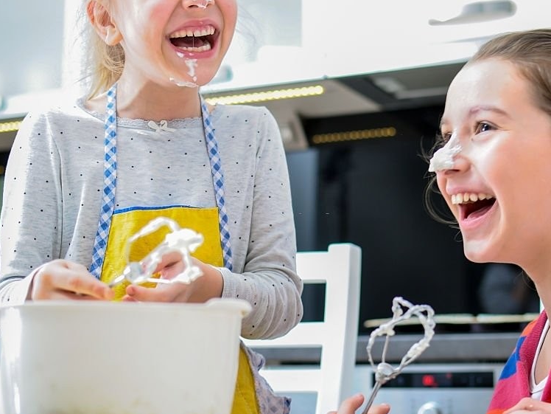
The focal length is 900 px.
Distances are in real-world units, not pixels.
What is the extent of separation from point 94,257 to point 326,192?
167cm

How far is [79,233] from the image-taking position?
1.05m

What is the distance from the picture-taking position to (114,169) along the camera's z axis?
109 centimetres

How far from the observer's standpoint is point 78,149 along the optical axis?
1.11 metres

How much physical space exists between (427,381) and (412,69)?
2.36 ft

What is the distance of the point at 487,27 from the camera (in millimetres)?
2017

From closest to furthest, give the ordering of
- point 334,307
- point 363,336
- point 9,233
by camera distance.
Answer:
point 9,233 → point 334,307 → point 363,336

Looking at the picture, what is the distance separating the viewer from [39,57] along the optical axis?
2566 mm

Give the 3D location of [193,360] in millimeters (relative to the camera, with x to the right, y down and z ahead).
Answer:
(-52, 96, 568)

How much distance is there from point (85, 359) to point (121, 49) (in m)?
0.81

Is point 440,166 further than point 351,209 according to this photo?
No

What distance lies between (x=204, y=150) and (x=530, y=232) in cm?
41

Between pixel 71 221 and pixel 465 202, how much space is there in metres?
0.46

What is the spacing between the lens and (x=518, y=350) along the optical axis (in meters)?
1.12

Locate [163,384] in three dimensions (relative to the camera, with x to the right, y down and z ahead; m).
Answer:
(-0.07, 0.11, 0.56)

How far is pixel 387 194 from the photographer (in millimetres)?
2590

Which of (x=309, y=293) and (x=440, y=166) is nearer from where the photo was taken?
(x=440, y=166)

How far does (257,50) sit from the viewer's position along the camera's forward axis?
226 cm

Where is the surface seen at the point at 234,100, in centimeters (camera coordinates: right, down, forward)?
(-11, -28, 236)

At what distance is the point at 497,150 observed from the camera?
101cm

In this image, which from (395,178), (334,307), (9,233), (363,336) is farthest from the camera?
(395,178)

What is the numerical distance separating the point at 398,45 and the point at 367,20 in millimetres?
103
